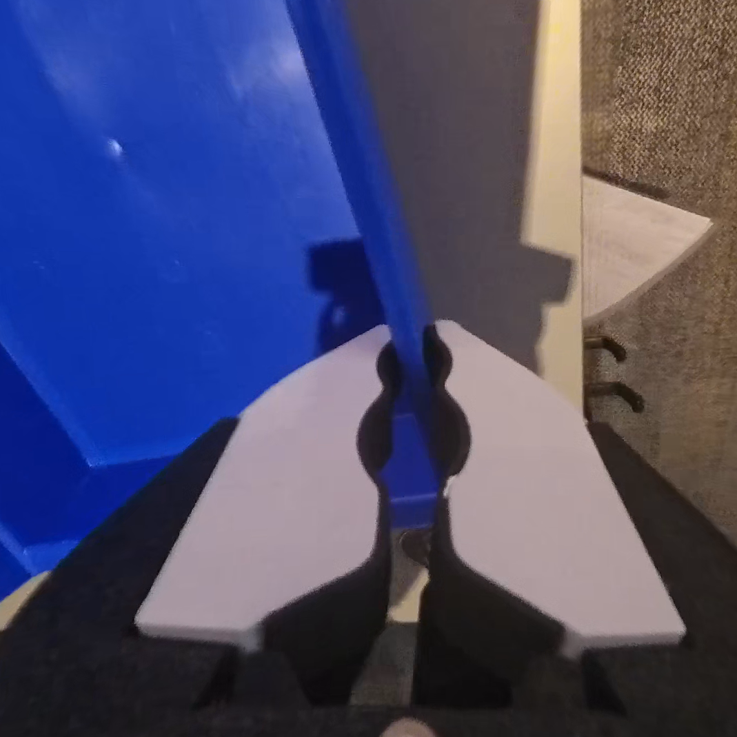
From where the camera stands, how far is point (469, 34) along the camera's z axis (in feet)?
0.543

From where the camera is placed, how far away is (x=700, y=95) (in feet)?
2.544

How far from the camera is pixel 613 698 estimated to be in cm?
5.5

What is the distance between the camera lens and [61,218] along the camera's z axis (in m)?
0.217

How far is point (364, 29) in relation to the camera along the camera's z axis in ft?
0.558

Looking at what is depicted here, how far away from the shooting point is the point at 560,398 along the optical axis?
100 mm

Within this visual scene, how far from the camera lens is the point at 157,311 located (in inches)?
9.08

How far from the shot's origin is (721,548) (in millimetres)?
70
